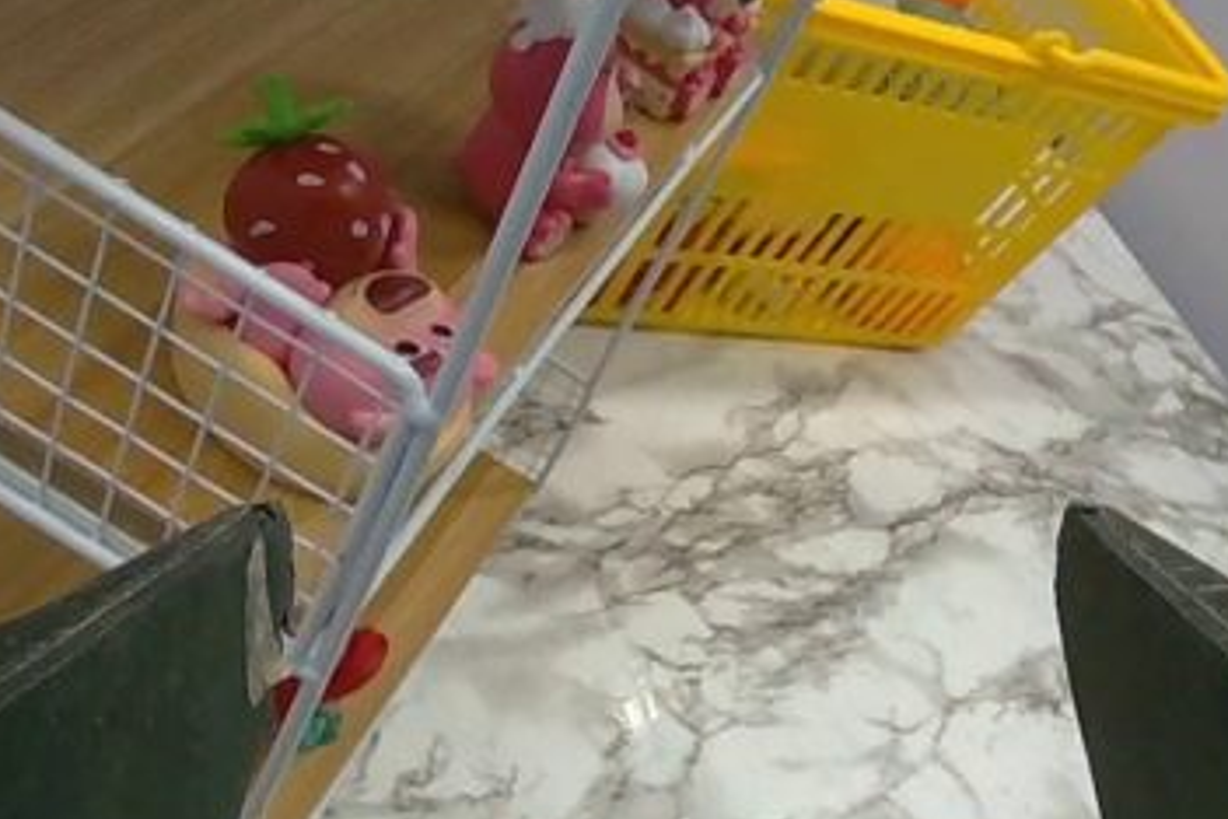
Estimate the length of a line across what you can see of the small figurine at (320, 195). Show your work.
True size ≈ 3.2 cm
Edge pixels: (320, 106), (320, 278)
Size in pixels = 278 − 106 = 172 px
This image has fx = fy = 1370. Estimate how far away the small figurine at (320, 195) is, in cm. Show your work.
Distance from the camera = focal length × true size / size in pixels = 1370 × 3.2 / 172 = 25.5 cm
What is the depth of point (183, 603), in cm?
12.3
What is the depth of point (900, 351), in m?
0.850
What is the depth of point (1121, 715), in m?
0.126
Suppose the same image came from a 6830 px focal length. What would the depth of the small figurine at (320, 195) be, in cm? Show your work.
Distance from the camera = focal length × true size / size in pixels = 6830 × 3.2 / 172 = 127.1 cm
